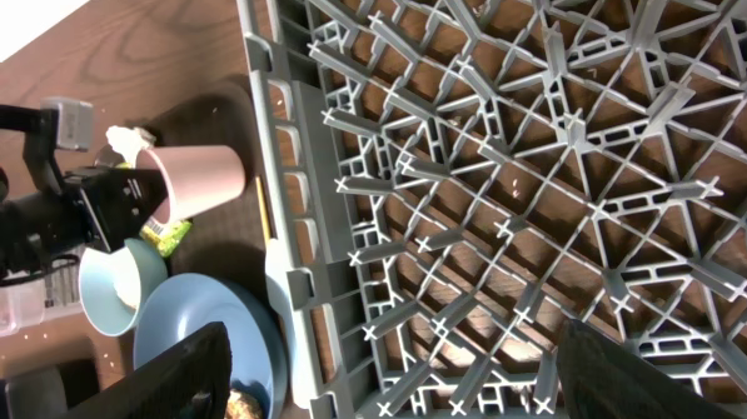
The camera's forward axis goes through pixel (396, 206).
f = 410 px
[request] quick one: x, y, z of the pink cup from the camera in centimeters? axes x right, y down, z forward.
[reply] (-19.0, -3.4, 39.6)
